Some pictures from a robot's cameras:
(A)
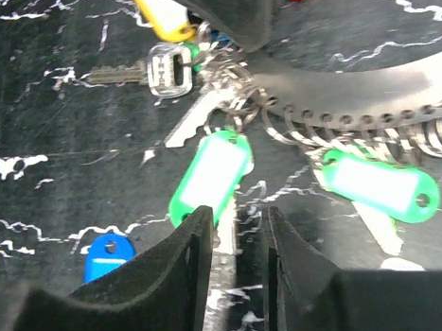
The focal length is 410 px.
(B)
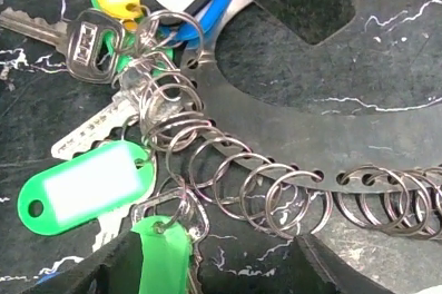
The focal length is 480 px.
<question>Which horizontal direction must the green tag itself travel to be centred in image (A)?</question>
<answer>left</answer>
